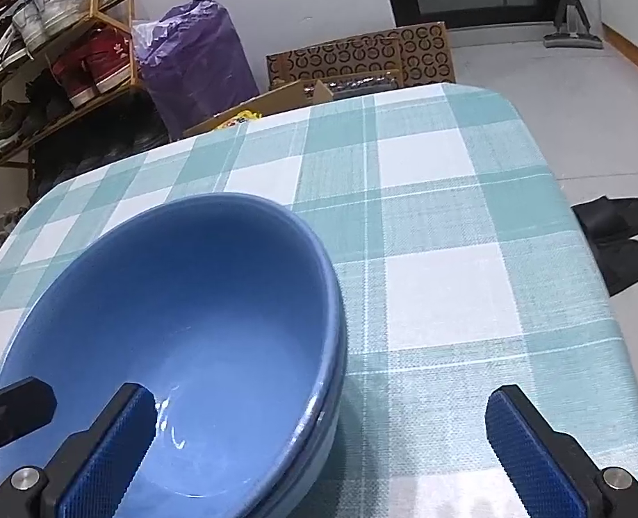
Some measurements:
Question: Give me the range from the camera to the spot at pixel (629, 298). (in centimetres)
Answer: 64.0 centimetres.

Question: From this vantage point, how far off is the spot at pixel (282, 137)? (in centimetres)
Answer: 43.9 centimetres.

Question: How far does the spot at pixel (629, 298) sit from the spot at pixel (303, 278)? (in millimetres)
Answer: 752 millimetres.

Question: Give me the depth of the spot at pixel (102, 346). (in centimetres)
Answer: 20.5 centimetres.

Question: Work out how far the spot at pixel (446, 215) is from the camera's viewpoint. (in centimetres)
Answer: 29.1 centimetres.

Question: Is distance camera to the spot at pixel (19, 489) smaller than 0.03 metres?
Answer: No.

